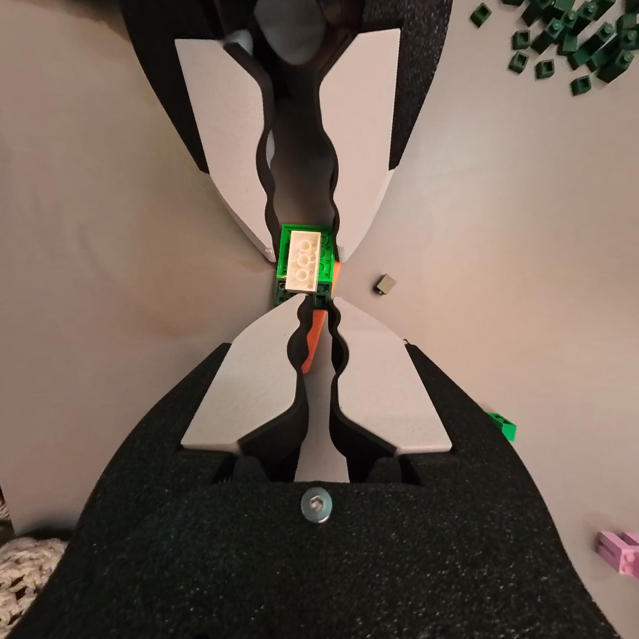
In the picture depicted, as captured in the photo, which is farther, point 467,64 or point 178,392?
point 467,64

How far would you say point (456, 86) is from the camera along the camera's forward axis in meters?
0.156

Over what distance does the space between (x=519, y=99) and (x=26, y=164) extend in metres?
0.291

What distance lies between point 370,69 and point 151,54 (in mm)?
72

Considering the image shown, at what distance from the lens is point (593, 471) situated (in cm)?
17.5

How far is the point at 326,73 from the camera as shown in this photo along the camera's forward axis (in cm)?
8.9

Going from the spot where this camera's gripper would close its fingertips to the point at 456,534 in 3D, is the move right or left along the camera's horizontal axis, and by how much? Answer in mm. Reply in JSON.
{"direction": "right", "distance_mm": 23}

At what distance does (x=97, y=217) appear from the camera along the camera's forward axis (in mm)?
161

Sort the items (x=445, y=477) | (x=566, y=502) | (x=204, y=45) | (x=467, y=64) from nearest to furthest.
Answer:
(x=445, y=477) → (x=204, y=45) → (x=467, y=64) → (x=566, y=502)

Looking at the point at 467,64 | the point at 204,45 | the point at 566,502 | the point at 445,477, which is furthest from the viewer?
the point at 566,502

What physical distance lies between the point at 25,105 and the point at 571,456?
39.6cm

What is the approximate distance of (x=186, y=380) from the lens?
7.9 cm

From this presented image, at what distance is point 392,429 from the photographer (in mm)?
67

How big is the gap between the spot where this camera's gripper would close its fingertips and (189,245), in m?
0.089

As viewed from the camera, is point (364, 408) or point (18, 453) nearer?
point (364, 408)

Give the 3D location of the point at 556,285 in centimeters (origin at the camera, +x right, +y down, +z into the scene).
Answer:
(14.6, -2.1, 16.5)

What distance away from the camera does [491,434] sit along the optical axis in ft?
0.218

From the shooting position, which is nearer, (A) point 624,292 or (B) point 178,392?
(B) point 178,392

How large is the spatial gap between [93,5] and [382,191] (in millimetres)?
199

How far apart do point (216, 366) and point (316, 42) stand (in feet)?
0.414

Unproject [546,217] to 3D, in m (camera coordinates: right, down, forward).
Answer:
(0.137, -0.061, 0.162)

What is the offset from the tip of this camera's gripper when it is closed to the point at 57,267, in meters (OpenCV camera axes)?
(-0.160, -0.022, 0.020)

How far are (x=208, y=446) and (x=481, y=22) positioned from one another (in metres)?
0.244

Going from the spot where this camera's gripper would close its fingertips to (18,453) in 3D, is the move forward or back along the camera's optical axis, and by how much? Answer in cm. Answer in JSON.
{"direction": "forward", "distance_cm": 2.8}

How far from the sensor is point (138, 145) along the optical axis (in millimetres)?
158

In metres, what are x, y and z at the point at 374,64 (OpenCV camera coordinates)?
(0.018, -0.083, 0.087)

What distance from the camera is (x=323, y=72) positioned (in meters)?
0.090
